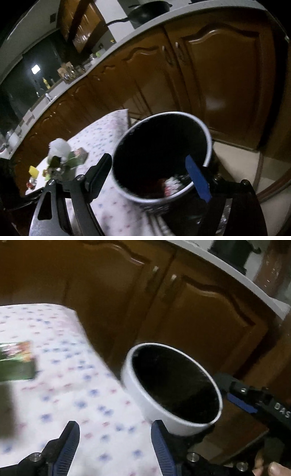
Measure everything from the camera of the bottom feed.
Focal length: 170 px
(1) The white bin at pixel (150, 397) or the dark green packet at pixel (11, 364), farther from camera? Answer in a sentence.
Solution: Ranking the white bin at pixel (150, 397) and the dark green packet at pixel (11, 364) by depth, the farther comes out as the white bin.
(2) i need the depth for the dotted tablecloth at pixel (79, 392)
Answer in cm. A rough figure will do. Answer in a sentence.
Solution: The range from the camera to the dotted tablecloth at pixel (79, 392) is 22 cm.
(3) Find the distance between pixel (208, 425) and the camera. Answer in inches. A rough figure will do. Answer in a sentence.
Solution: Pixel (208, 425) appears at a camera distance of 10 in.
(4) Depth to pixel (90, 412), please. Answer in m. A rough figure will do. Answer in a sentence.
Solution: From the viewpoint of this photo, pixel (90, 412) is 0.21 m away.
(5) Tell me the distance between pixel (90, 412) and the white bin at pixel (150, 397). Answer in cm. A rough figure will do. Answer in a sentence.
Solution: From pixel (90, 412) to the white bin at pixel (150, 397) it is 8 cm.
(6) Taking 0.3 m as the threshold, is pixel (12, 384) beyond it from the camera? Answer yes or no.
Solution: no
